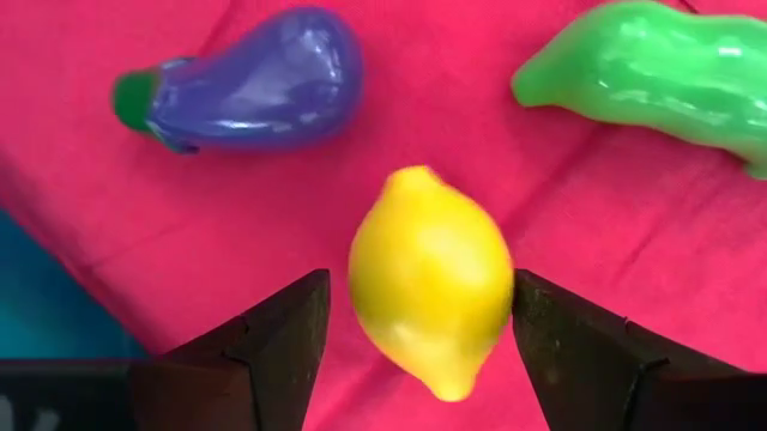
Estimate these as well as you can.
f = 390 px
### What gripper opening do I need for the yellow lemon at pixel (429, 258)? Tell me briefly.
40mm

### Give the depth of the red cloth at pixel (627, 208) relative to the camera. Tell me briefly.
It's roughly 110mm from the lens.

